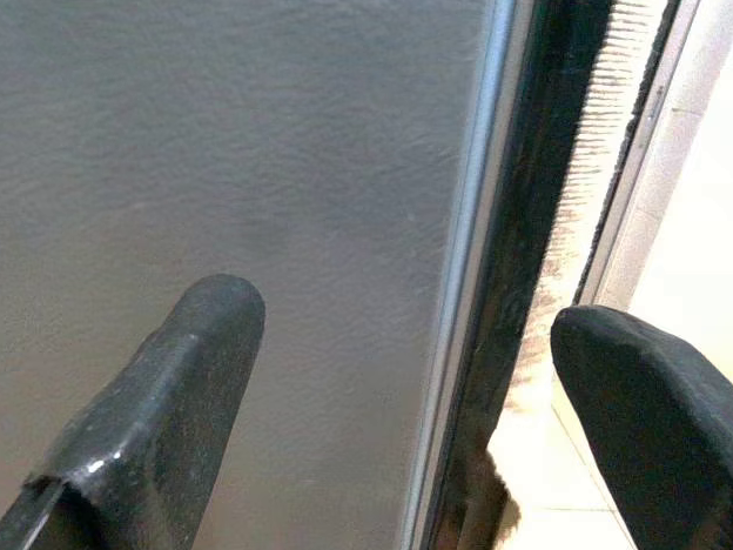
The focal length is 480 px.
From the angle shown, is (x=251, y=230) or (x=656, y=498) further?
(x=251, y=230)

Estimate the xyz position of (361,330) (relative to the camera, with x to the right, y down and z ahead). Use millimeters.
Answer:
(-2, 19, 155)

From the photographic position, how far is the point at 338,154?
0.13 metres

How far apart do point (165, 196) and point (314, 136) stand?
4.5 centimetres

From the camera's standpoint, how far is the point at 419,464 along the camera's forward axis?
18.9cm

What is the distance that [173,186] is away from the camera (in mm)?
132

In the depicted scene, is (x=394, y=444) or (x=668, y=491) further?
(x=394, y=444)

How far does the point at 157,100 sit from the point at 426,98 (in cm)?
6.9

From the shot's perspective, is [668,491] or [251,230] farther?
[251,230]

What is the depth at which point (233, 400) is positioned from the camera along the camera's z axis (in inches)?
3.31

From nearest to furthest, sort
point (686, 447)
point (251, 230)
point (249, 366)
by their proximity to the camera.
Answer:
point (686, 447) → point (249, 366) → point (251, 230)

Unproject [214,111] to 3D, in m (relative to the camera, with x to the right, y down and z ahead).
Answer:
(-0.039, -0.042, 0.123)

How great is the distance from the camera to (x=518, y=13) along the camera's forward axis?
0.12 m

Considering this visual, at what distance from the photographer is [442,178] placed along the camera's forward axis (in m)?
0.14

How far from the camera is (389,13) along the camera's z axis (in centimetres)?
11.4

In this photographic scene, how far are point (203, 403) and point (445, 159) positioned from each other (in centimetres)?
9.3

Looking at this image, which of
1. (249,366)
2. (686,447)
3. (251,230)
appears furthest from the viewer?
(251,230)

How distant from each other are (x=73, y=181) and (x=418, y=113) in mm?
96

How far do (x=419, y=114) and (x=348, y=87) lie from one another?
20mm

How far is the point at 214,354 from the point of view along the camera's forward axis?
73 millimetres

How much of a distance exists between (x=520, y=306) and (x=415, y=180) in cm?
4.7

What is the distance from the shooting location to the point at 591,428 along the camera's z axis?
0.09m

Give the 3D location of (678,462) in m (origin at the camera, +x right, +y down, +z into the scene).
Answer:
(0.041, 0.025, 0.063)
